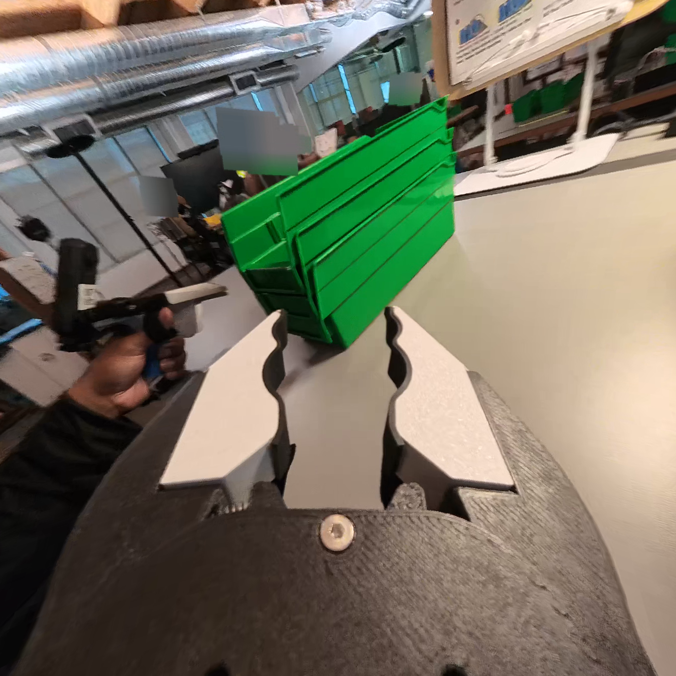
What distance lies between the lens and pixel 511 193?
0.45m

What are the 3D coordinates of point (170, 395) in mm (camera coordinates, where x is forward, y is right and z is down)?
(367, -217, 75)

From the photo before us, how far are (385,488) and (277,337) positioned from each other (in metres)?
0.12

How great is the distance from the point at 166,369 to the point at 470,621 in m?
0.39

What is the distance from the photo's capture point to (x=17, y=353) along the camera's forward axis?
110.37 inches

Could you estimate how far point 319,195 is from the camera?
23.0 cm

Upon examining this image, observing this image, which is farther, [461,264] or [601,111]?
[601,111]

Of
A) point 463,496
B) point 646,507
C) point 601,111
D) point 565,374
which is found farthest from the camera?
point 601,111

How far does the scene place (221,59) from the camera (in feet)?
15.72

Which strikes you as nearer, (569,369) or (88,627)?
(88,627)

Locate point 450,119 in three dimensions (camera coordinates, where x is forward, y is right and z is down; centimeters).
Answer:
(349.4, 139.0, -268.7)

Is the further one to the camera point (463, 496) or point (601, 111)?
point (601, 111)

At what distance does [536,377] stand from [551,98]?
6.528ft

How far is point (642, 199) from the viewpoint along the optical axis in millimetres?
302

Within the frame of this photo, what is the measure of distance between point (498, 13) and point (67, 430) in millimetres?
839

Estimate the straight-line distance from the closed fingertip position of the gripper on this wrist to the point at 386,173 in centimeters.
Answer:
19.8

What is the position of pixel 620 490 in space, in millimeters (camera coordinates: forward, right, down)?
(131, 130, 71)

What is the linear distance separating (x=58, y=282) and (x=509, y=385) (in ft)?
1.50

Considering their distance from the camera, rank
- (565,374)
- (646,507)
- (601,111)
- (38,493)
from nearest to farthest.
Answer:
(646,507) → (565,374) → (38,493) → (601,111)

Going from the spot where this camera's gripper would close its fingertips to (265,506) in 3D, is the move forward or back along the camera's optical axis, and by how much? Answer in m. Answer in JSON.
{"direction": "back", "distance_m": 0.096}

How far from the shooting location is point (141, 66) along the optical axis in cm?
417.6

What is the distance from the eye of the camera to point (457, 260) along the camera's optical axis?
35.4 centimetres

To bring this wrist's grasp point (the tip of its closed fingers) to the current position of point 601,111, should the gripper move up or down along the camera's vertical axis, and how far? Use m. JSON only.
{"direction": "up", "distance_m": 0.909}

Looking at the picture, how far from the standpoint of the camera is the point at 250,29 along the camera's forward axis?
4469 millimetres

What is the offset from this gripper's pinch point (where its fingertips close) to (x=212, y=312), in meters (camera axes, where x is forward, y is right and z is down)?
(0.420, -0.252, -0.038)

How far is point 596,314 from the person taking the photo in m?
0.21

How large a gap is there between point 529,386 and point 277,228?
0.27 m
